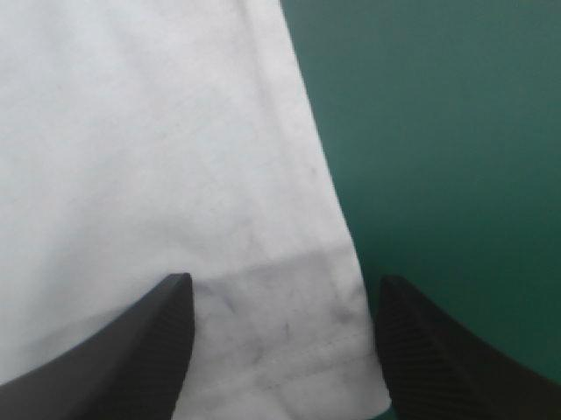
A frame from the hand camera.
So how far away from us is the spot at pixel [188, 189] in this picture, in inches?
About 4.4 in

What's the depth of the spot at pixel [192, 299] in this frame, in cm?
About 11.8 cm

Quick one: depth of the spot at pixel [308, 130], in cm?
About 11.2 cm

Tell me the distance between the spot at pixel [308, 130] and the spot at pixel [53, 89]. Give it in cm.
About 6.1 cm

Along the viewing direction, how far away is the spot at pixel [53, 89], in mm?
About 99 mm

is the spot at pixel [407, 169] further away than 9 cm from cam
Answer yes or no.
Yes

